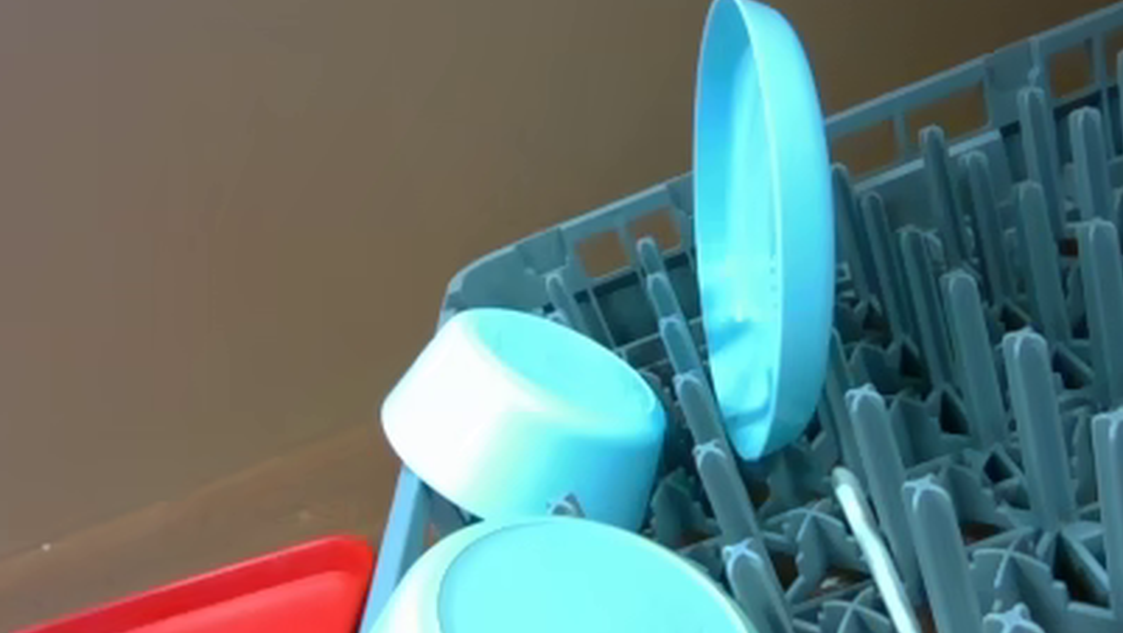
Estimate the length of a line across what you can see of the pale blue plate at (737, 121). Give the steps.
Real size ≈ 15.5 cm
Opposite edges: (764, 7), (764, 452)
Apparent size = 452 − 7 = 445 px
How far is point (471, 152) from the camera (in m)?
0.574
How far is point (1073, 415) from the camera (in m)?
0.361
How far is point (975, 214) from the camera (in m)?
0.468
